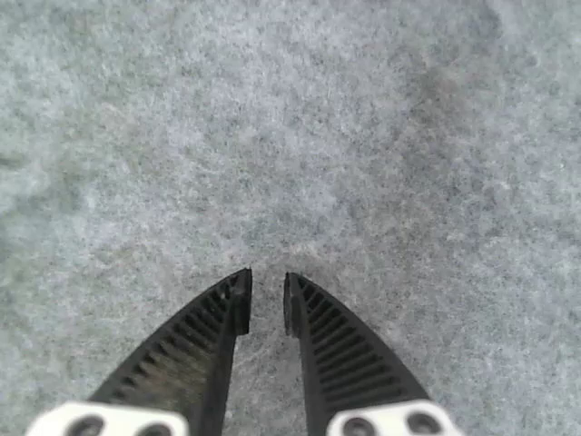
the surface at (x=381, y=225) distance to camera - 141 mm.
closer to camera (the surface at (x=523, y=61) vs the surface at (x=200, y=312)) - The surface at (x=200, y=312).
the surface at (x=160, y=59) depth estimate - 135 mm.
